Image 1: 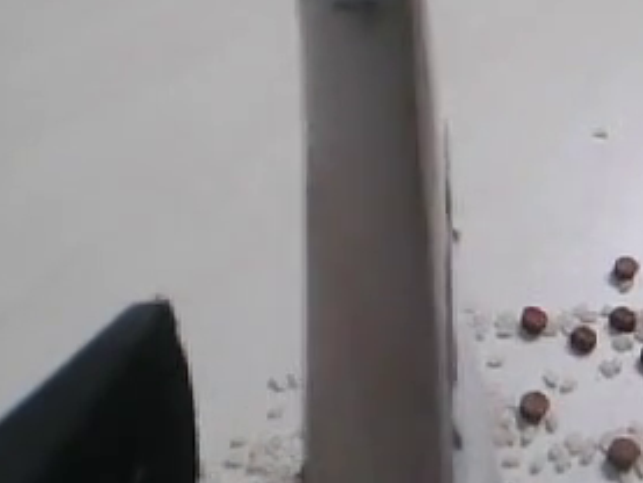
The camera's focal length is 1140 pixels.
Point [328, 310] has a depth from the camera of nine centimetres.
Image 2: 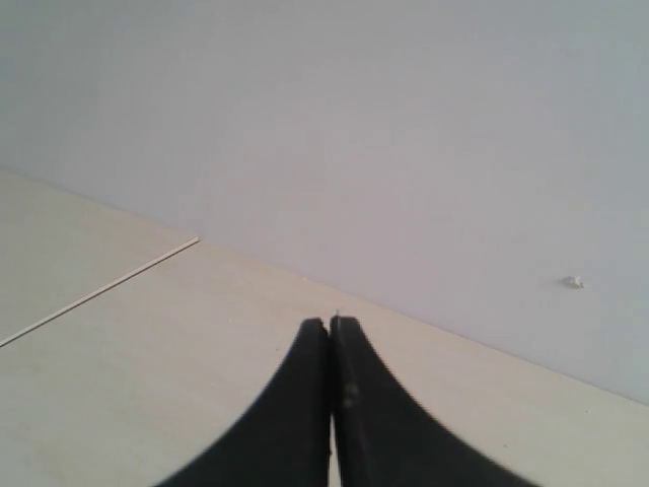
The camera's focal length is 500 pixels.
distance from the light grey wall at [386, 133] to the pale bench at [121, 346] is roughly thirty-nine centimetres
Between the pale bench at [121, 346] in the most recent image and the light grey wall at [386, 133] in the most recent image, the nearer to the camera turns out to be the pale bench.
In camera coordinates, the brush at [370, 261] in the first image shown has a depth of nine centimetres.
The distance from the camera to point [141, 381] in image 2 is forty-six centimetres.
